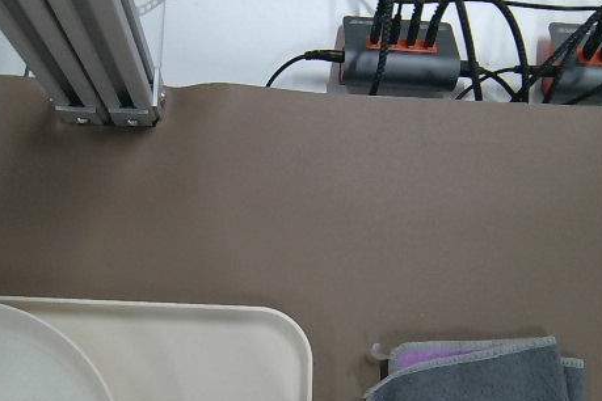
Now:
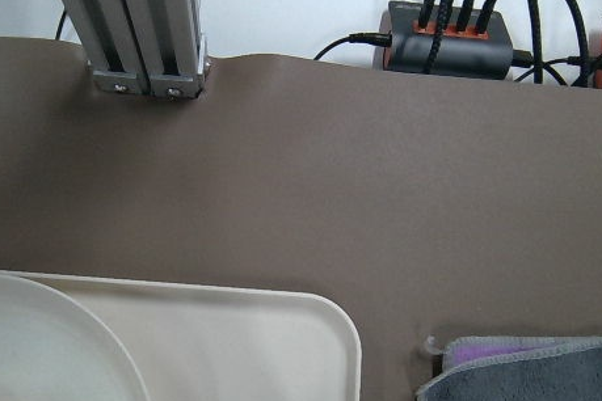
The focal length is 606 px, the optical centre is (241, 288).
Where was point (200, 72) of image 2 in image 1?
[154, 104]
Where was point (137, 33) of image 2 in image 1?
[90, 75]
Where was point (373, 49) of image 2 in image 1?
[328, 64]
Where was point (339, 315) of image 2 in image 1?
[291, 325]
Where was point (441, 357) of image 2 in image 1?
[387, 361]
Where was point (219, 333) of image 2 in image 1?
[182, 346]
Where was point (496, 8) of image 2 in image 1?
[444, 20]
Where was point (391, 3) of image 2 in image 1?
[345, 18]
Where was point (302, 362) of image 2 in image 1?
[259, 370]
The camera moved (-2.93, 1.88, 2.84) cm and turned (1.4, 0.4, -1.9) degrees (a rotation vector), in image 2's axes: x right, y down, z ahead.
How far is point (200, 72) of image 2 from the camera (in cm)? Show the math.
In image 1: (154, 104)
Lens distortion: small
Without the rotation = (154, 104) rotated by (-1.4, -0.4, 1.9) degrees = (156, 117)
Disparity in y = 117 − 72 = 45 px
Pixels from centre = 117 − 288 = -171 px
Depth = (focal length × move down − pixels from centre × move ahead) / disparity = (606 × 1.88 − (-171) × 2.84) / 45 = (1139.28 − (-485.64)) / 45 = 1624.92 / 45 = 36.1 cm
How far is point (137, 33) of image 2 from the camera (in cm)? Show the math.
In image 1: (90, 75)
Lens distortion: small
Without the rotation = (90, 75) rotated by (-1.4, -0.4, 1.9) degrees = (94, 86)
Disparity in y = 86 − 33 = 53 px
Pixels from centre = 86 − 288 = -202 px
Depth = (focal length × move down − pixels from centre × move ahead) / disparity = (606 × 1.88 − (-202) × 2.84) / 53 = (1139.28 − (-573.68)) / 53 = 1712.96 / 53 = 32.3 cm
